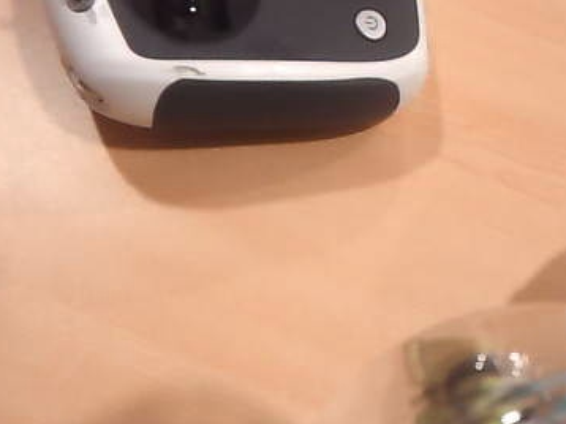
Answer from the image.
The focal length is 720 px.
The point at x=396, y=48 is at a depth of 11 inches.
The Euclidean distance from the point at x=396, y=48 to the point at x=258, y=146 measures 3 inches.
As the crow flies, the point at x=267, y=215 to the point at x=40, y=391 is 4 inches.
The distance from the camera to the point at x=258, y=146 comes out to 12 inches.
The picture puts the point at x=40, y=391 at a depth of 11 inches.
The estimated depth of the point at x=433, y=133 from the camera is 13 inches.
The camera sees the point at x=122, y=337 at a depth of 11 inches.
